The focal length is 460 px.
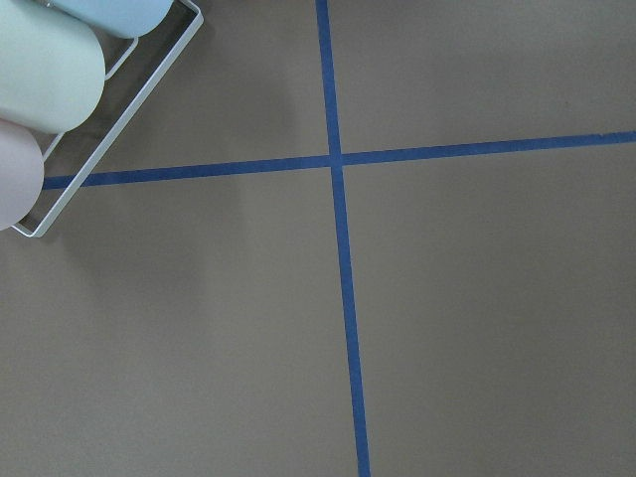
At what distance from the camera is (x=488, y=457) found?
39.7cm

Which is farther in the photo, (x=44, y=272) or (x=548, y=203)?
(x=548, y=203)

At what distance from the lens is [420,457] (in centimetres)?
39.4

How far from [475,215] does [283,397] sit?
225 mm

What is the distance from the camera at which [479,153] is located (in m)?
0.398

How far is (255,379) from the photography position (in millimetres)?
386

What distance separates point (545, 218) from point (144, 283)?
34.5 cm

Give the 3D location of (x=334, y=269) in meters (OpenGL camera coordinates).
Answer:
(0.013, -0.024, -0.390)

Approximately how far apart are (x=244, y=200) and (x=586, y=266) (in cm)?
30.2

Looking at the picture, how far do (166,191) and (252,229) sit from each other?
0.254 feet

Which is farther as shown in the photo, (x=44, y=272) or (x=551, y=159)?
(x=551, y=159)

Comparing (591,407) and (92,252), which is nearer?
(92,252)

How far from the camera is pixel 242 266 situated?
0.386m

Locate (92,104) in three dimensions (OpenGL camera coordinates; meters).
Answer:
(-0.143, 0.086, -0.292)

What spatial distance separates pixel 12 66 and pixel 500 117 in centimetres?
35.6

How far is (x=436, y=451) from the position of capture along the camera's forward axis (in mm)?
395

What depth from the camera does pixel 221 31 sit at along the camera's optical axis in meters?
0.386

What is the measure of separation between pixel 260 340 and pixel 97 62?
0.774ft

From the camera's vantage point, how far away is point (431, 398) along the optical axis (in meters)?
0.395

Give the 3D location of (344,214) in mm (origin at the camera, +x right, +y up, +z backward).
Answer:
(22, 23, -391)

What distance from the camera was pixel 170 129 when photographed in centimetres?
38.3
